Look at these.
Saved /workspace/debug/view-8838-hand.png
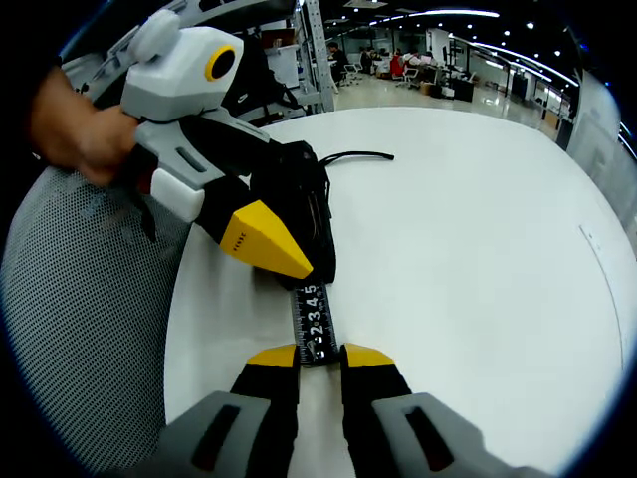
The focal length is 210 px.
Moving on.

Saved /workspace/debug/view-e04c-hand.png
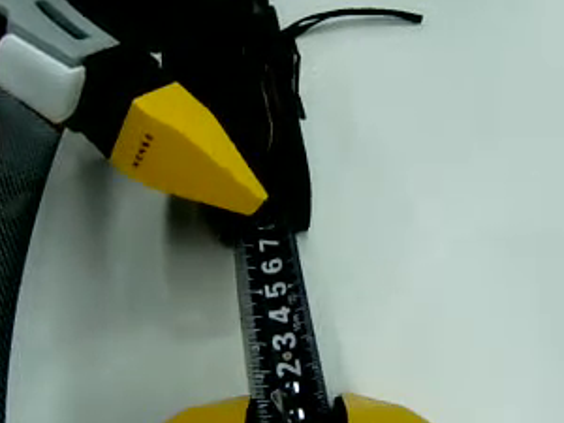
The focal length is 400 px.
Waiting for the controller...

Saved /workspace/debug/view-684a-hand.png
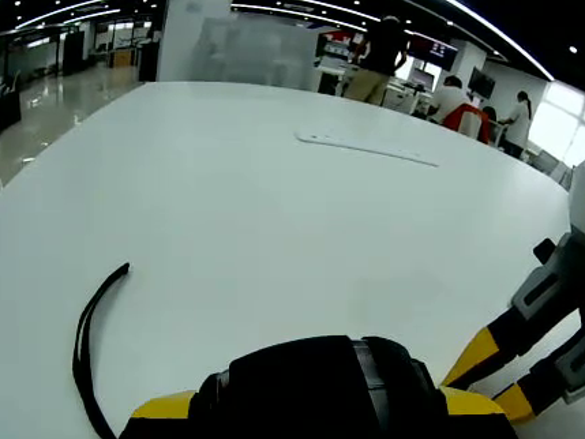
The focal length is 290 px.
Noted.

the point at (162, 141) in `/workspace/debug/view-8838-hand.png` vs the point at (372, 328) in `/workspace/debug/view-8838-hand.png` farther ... The point at (372, 328) in `/workspace/debug/view-8838-hand.png`.
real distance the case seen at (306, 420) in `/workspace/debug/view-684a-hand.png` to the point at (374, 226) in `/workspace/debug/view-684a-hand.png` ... 0.253 metres.
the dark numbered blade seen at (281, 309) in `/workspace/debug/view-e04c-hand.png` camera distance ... 0.137 metres.
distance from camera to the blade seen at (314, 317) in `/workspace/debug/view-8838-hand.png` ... 0.126 metres.
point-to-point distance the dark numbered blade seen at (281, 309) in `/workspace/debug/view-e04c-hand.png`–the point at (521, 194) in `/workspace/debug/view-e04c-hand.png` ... 0.120 metres.
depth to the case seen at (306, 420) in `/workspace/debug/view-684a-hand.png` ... 0.058 metres.
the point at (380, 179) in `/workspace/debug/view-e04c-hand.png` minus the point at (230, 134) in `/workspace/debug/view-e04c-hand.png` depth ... 0.046 metres.
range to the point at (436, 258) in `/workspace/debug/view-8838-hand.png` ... 0.156 metres.
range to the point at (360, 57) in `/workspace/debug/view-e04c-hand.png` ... 0.237 metres.
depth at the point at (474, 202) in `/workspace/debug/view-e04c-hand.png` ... 0.162 metres.
